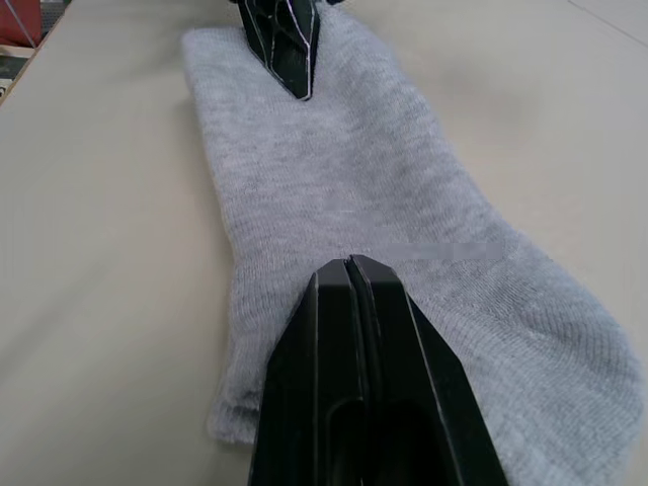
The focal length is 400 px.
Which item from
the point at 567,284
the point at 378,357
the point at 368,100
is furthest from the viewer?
the point at 368,100

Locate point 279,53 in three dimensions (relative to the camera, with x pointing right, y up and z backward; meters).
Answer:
(-0.016, 0.066, -0.140)

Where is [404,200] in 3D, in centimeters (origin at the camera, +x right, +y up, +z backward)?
(2.3, 1.1, -11.3)

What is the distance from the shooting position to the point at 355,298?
0.230ft

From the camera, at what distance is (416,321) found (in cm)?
6.8

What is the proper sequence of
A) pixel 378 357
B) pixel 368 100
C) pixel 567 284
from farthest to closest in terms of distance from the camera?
pixel 368 100 → pixel 567 284 → pixel 378 357

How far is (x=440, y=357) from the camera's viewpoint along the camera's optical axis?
0.063 meters

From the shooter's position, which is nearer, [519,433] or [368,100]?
[519,433]

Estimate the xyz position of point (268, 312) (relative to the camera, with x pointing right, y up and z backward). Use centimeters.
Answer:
(-1.2, -1.6, -8.8)

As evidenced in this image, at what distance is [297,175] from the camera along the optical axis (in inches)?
4.67

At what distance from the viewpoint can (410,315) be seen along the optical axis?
6.8 centimetres

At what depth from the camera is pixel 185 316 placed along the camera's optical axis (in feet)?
0.347

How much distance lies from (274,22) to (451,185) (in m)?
0.087

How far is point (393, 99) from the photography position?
0.125 metres

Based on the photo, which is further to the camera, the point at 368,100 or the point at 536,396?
the point at 368,100

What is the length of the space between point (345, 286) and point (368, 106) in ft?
0.257

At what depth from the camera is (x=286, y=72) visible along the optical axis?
14.0 centimetres

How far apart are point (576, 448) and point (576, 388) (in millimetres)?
12

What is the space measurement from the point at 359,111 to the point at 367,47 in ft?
0.111

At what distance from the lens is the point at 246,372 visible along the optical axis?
7.8cm

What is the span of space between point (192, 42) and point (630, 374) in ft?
0.539

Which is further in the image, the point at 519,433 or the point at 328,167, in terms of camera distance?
the point at 328,167
